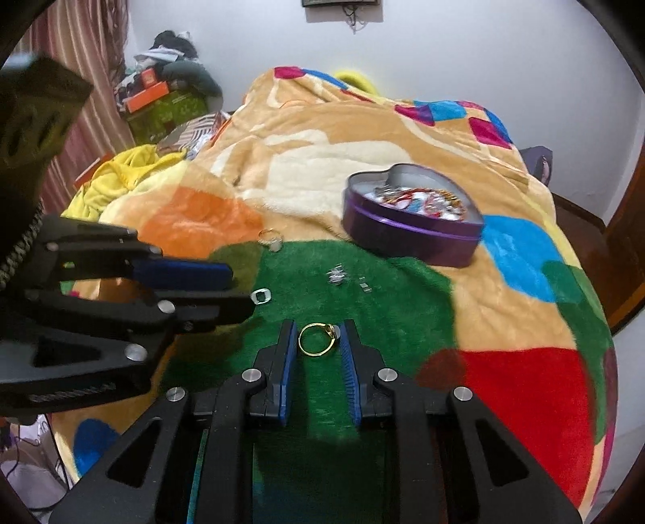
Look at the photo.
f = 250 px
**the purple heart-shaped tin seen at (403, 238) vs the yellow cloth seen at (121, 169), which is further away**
yellow cloth

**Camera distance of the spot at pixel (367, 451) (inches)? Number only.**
3.3

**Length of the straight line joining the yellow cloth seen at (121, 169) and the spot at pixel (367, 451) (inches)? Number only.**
28.4

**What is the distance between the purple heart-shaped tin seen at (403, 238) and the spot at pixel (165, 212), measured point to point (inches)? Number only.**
7.0

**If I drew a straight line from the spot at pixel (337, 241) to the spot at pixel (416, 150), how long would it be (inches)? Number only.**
7.3

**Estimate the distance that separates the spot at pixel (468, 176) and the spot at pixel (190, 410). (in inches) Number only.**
12.5

